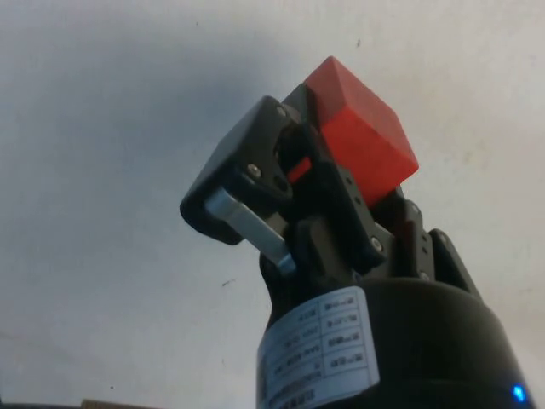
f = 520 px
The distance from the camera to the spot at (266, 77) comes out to 0.36 m.
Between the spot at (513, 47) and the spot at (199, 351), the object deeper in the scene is the spot at (199, 351).
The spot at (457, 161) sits 0.42 m from the camera.
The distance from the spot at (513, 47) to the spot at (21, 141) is 0.35 m.
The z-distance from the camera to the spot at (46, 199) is 0.42 m.
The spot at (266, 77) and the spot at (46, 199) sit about 0.20 m from each other.
